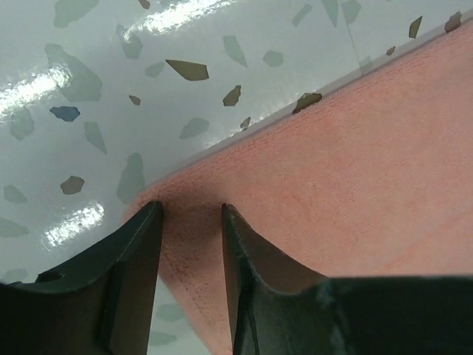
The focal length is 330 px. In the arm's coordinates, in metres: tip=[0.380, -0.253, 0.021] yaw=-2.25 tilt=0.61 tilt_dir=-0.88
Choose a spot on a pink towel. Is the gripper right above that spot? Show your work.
Pink towel: pixel (357, 184)
Where the gripper would land: (189, 206)
Offset right in the picture ≈ 0.083 m
Offset up in the picture ≈ 0.007 m
Picture right, in the arm's axes = (cos(yaw), sin(yaw)) = (cos(-2.25), sin(-2.25)) = (-0.628, -0.778)
Picture up, in the arm's axes = (-sin(yaw), cos(yaw)) = (0.778, -0.628)
Move = offset right * picture right + offset up * picture up = 0.083 * (-0.628, -0.778) + 0.007 * (0.778, -0.628) = (-0.047, -0.069) m
Target = tip + move = (0.380, -0.253) + (-0.047, -0.069) = (0.333, -0.322) m
Distance to move = sqrt((-0.047)^2 + (-0.069)^2) = 0.083 m
Lined up (within 0.02 m)? 0.083 >= 0.02, so no
